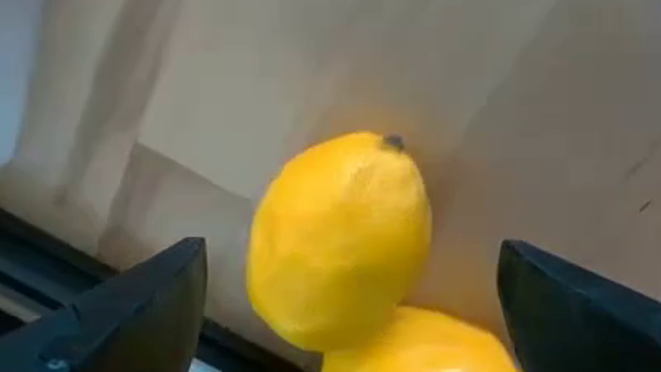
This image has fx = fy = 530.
How wide does the yellow lemon at column 342, row 219 measure in meters?
=> 0.050
From the camera, how far is the yellow lemon at column 342, row 219 in meters?
=> 0.140
